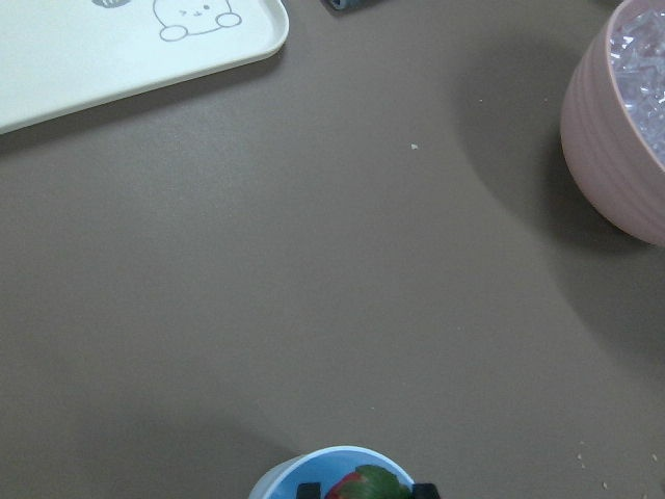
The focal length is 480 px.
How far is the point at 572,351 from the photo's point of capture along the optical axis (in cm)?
33.9

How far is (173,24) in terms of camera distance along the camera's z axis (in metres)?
0.328

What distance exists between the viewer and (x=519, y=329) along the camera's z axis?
332 mm

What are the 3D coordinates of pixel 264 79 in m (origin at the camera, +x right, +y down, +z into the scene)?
(-0.048, -0.121, 0.337)

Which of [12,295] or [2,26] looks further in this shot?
[2,26]

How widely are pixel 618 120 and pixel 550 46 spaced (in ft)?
0.589

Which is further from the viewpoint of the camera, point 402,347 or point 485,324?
point 485,324

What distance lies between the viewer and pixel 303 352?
0.283 m

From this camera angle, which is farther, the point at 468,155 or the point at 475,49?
the point at 475,49

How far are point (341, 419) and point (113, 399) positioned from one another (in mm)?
122

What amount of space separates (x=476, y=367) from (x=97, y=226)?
0.246 m

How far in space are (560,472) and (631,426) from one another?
70 mm

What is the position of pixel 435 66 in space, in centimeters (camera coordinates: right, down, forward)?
(8.3, -15.1, 39.1)

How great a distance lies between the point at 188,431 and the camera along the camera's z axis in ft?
0.824

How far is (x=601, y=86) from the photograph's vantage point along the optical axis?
312mm

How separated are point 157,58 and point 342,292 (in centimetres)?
19.4

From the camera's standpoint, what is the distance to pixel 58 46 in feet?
0.980

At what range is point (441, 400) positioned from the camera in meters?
0.298

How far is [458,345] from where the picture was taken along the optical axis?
314 mm

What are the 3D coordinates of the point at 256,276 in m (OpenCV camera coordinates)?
(-0.046, 0.014, 0.290)

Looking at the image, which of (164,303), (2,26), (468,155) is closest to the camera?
(164,303)

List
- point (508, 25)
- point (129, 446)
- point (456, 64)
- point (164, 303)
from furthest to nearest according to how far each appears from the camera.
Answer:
point (508, 25) > point (456, 64) > point (164, 303) > point (129, 446)
